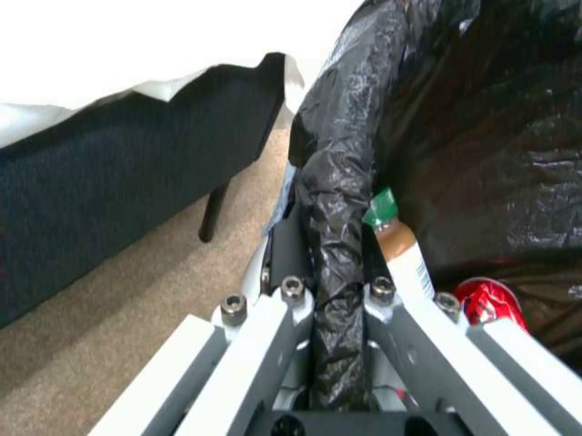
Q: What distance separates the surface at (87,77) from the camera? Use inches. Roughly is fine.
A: 7 in
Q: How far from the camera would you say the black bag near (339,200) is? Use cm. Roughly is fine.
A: 10 cm
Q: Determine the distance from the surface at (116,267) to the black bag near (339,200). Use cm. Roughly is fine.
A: 47 cm
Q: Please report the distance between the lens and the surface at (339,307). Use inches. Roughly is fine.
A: 4 in
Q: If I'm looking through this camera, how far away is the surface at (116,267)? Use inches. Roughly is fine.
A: 18 in
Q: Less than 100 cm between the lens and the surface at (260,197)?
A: yes
